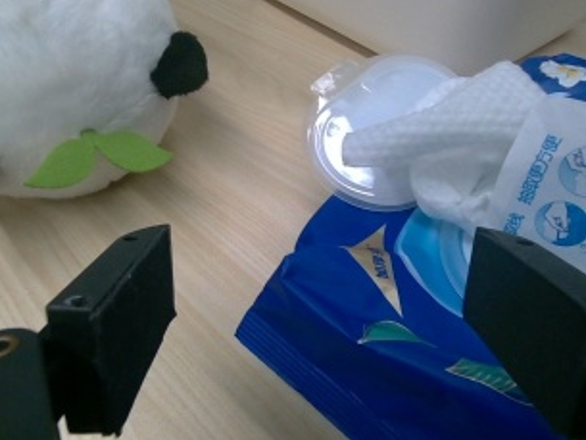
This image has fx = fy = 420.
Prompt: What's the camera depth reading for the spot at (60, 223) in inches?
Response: roughly 8.0in

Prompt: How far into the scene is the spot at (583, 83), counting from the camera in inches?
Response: roughly 7.0in

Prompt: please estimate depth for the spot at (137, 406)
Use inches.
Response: roughly 5.9in

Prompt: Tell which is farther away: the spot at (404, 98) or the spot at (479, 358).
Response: the spot at (404, 98)

